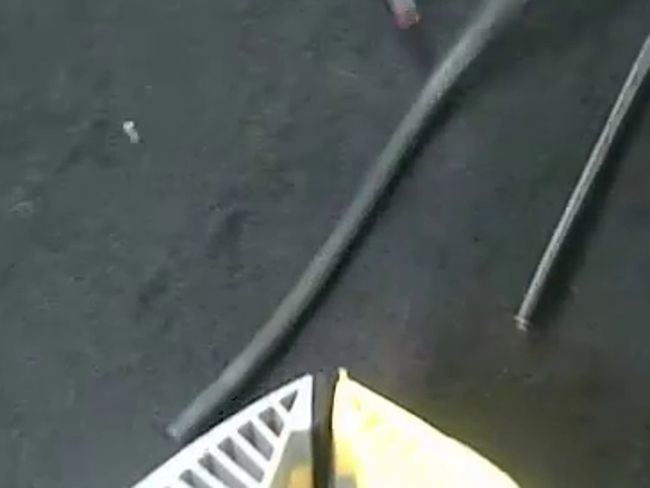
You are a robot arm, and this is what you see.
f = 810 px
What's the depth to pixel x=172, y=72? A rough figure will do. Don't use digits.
sixteen centimetres

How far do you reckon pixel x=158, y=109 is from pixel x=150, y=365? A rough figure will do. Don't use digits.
five centimetres

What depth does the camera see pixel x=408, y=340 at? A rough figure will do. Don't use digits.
fourteen centimetres

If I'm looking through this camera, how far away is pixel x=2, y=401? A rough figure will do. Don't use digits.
sixteen centimetres

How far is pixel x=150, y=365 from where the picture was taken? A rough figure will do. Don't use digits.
fifteen centimetres

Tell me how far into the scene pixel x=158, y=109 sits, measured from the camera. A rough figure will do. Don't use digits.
sixteen centimetres

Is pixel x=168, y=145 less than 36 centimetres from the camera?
yes

